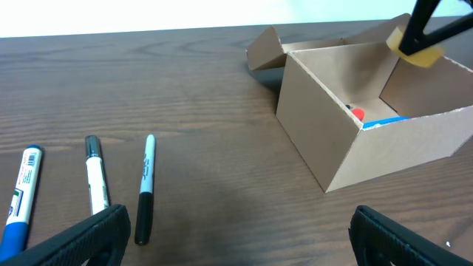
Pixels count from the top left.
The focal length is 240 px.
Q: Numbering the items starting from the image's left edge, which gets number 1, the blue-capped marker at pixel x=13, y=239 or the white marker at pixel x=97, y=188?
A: the blue-capped marker
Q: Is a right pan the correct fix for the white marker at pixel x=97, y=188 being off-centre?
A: no
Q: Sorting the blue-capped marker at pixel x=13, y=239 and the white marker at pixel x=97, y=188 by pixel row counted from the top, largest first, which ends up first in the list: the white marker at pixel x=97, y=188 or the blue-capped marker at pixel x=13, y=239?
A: the blue-capped marker
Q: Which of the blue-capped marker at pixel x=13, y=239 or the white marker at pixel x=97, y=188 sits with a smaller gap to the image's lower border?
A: the blue-capped marker
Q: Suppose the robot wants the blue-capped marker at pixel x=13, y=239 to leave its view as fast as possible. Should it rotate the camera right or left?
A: right
